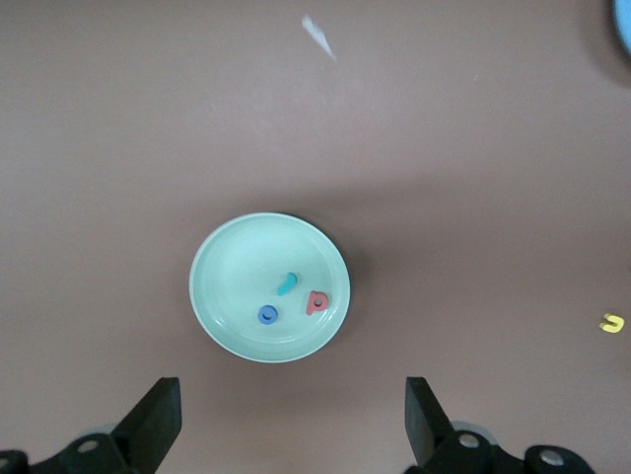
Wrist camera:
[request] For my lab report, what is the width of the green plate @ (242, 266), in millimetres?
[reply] 197
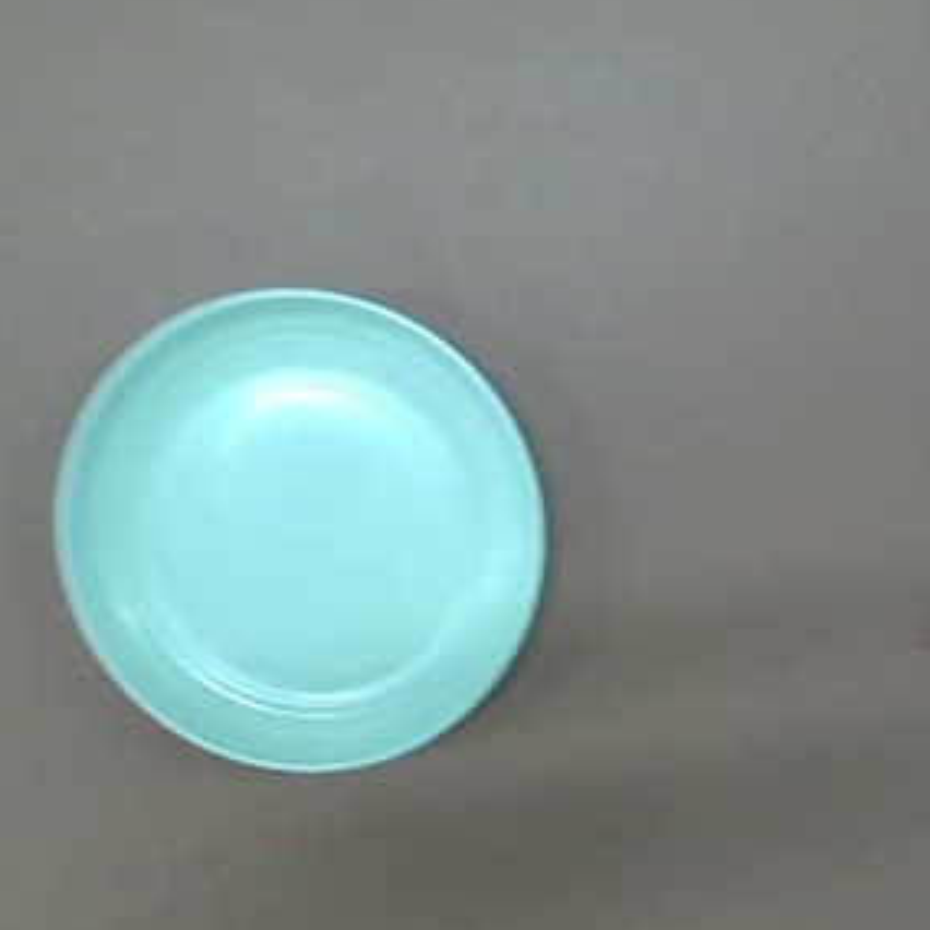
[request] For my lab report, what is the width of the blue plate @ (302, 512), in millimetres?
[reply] 199
